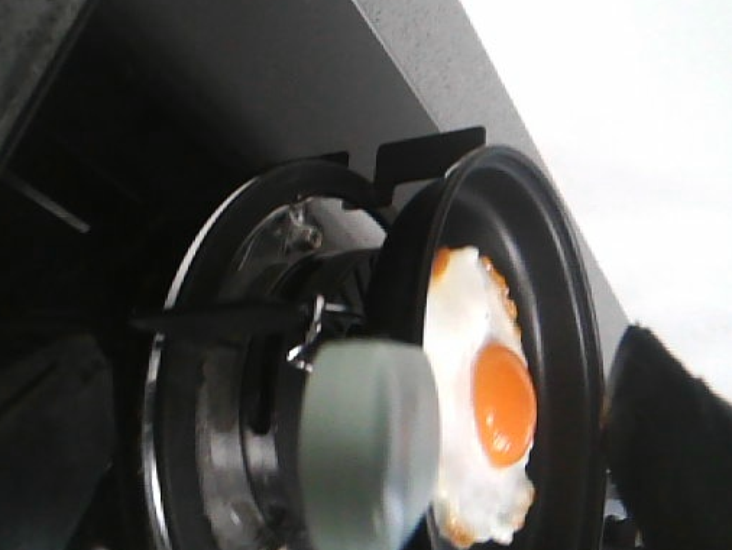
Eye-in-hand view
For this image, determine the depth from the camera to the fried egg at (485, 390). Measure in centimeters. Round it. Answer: about 24 cm
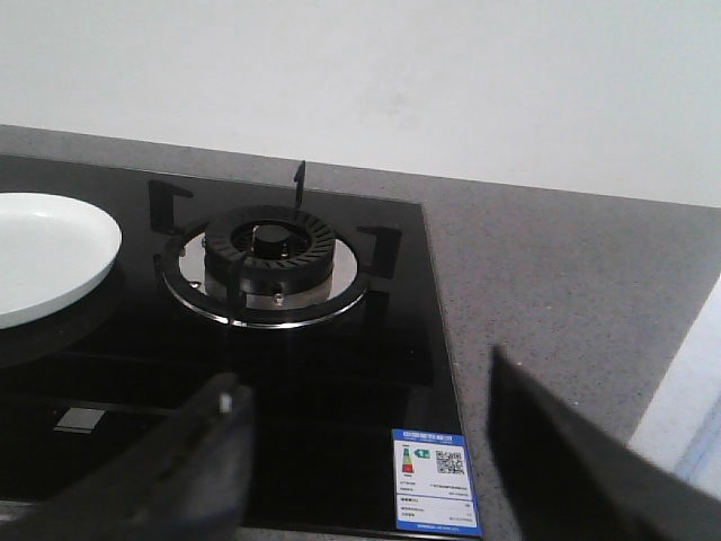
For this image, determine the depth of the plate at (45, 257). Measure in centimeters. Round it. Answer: about 45 cm
